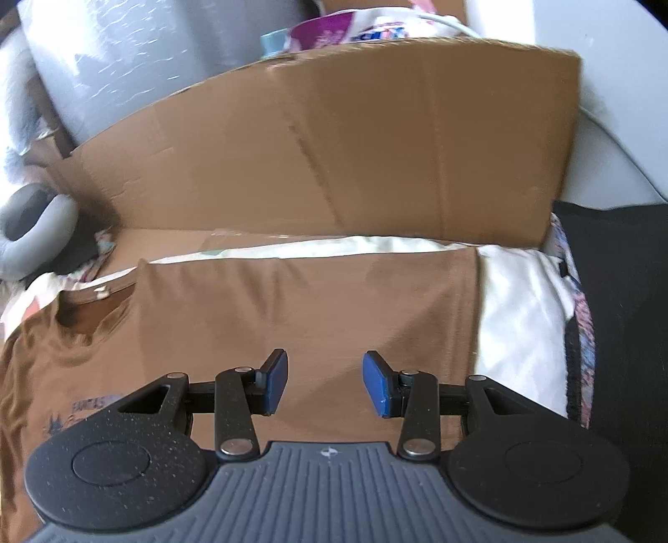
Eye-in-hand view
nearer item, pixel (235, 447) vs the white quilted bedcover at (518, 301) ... pixel (235, 447)
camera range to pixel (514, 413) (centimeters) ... 7
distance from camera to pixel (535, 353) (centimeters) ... 20
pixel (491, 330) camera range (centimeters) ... 22
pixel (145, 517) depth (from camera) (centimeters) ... 3
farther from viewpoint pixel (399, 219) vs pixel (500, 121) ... pixel (399, 219)
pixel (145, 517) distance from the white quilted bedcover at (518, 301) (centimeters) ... 27
